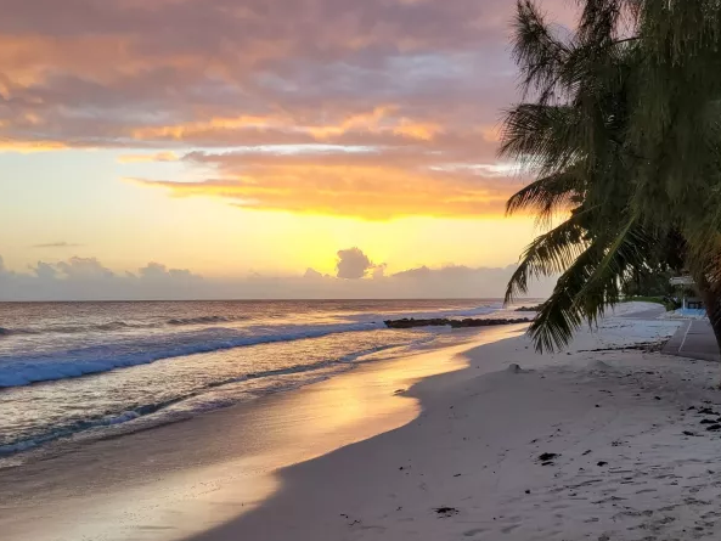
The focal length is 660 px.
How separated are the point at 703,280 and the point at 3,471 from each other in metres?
10.7

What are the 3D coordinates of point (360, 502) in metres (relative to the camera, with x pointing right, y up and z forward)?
(0.00, -2.22, 6.26)

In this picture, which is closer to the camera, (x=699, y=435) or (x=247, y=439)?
(x=699, y=435)

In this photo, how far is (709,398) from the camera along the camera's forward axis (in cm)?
1030

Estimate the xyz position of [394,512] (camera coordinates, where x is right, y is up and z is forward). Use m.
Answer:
(0.30, -2.13, 5.76)

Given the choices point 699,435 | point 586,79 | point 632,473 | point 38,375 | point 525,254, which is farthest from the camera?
point 38,375

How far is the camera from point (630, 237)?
9.86 meters

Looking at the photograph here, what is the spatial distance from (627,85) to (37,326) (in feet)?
178

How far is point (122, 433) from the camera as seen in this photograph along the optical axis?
11.0 metres

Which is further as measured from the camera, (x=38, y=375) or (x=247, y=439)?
(x=38, y=375)

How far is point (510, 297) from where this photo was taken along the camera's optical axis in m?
12.9

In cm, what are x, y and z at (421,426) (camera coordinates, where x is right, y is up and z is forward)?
(97, -248, 1040)

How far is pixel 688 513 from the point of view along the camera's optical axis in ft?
15.8

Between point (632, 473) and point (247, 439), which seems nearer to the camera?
point (632, 473)

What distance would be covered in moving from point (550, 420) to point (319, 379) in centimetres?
979

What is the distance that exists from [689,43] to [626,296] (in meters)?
10.1

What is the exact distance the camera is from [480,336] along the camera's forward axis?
37.7 m

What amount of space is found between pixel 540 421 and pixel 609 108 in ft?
21.9

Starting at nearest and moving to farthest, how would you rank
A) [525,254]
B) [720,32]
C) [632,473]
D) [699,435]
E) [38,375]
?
[720,32] < [632,473] < [699,435] < [525,254] < [38,375]

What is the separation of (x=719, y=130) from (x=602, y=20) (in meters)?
0.98

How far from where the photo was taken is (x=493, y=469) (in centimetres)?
701

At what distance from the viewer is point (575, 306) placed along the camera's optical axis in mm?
10047

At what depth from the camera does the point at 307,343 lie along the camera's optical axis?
33.7 meters
